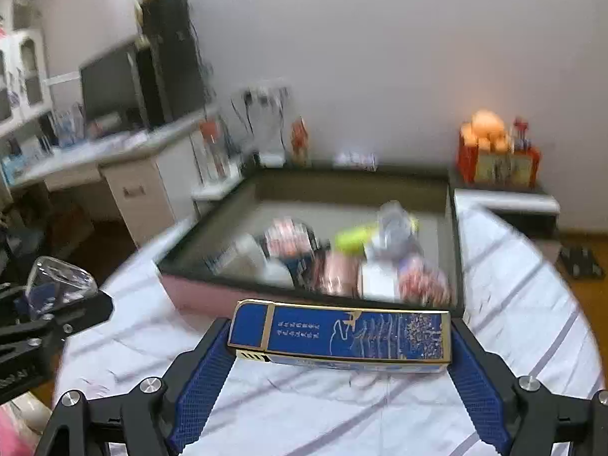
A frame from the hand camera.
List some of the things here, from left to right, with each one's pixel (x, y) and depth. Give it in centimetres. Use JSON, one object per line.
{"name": "black computer monitor", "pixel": [109, 83], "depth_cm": 107.0}
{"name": "white desk", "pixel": [152, 178], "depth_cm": 93.2}
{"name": "pink storage box", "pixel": [329, 200], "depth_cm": 42.7}
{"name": "clear plastic bag", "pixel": [394, 239], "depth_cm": 28.4}
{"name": "clear plastic bag", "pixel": [421, 283], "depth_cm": 24.0}
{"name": "red box", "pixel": [518, 168], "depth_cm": 106.1}

